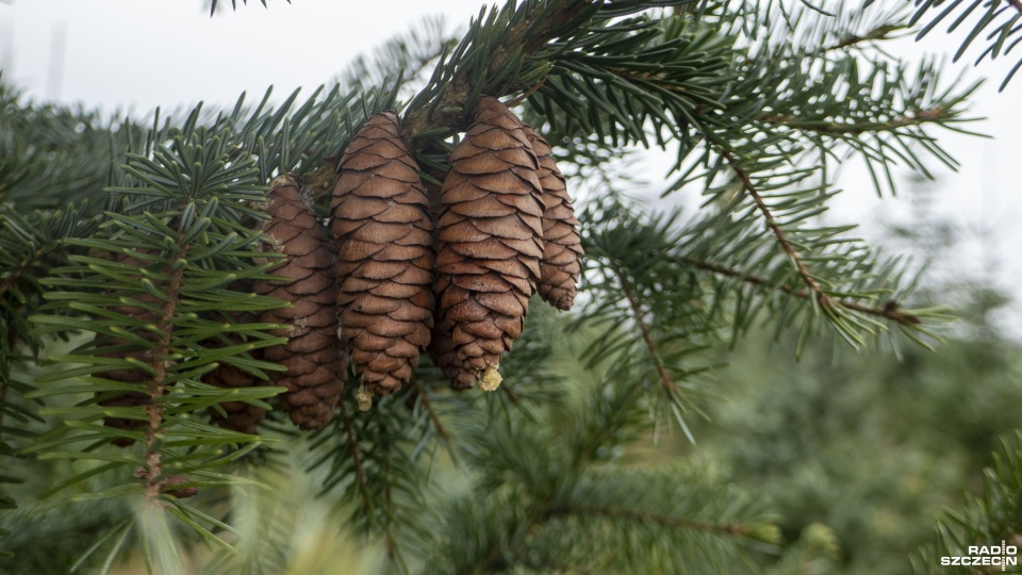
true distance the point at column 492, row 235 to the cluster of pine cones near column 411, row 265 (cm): 3
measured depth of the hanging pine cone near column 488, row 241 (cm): 28
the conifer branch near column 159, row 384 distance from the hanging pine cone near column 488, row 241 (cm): 11
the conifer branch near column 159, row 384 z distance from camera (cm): 26
